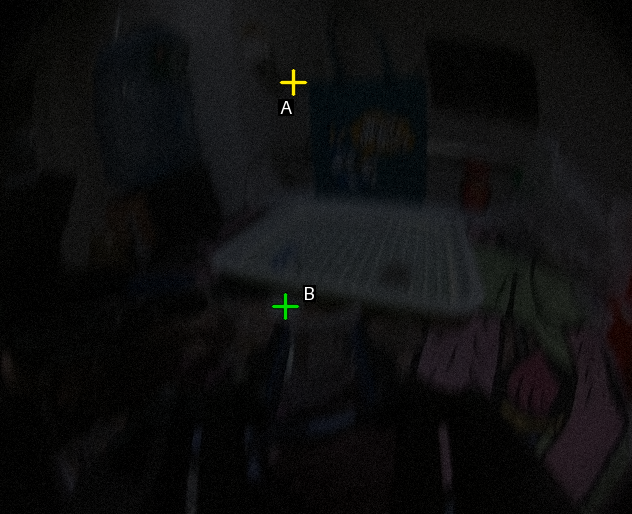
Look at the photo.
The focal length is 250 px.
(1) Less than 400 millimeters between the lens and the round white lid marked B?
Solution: yes
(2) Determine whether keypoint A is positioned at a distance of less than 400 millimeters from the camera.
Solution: no
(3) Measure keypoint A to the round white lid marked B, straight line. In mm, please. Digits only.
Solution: 798
